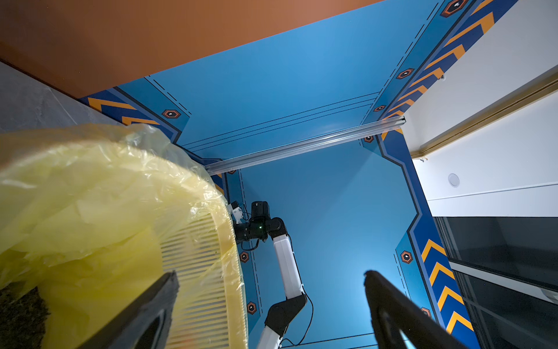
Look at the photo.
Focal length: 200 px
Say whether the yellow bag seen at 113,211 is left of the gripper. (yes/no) Yes.
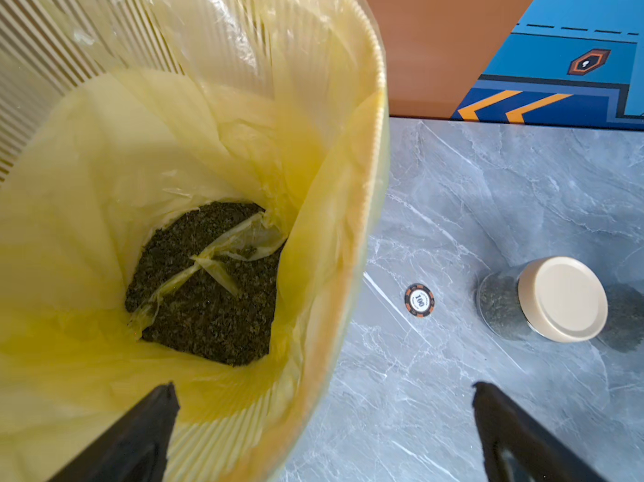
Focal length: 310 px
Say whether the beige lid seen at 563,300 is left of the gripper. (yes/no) No.
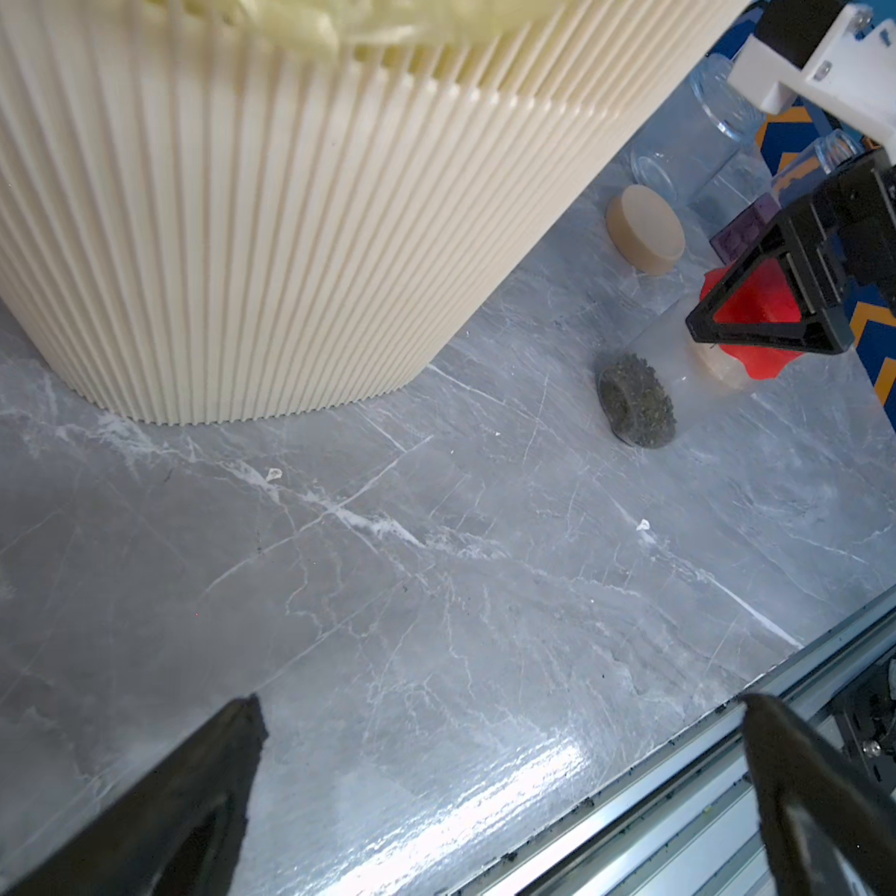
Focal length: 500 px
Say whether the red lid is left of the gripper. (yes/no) No.
